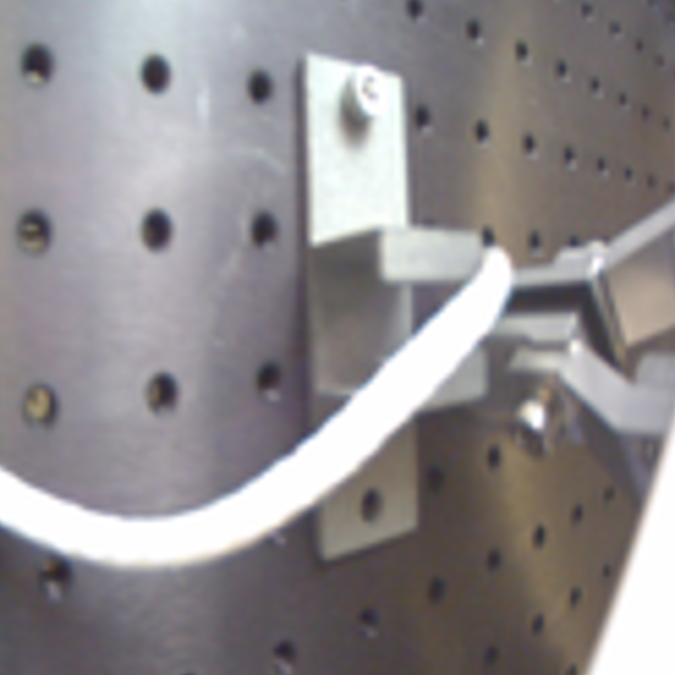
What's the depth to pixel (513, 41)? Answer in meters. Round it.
0.18 m
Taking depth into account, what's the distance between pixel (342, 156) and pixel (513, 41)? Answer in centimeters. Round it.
9 cm
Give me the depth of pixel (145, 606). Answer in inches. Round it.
4 in
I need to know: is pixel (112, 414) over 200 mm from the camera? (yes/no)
No
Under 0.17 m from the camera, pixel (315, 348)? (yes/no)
Yes
